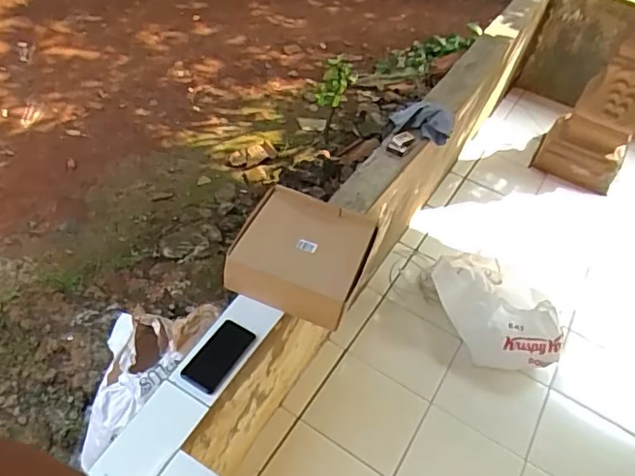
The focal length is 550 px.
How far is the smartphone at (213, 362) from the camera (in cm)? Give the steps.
Edge pixels: (244, 327), (193, 386)
True span across the line of sight: about 15.0 cm
Apparent span = sqrt((244 - 193)^2 + (386 - 327)^2) = 78 px
Depth = focal length * true span / apparent span = 550 * 15.0 / 78 = 105.8 cm
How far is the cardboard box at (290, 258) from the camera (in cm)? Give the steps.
Edge pixels: (241, 230), (358, 279)
True span across the line of sight: about 27.9 cm
Apparent span = sqrt((358 - 241)^2 + (279 - 230)^2) = 127 px
Depth = focal length * true span / apparent span = 550 * 27.9 / 127 = 120.8 cm
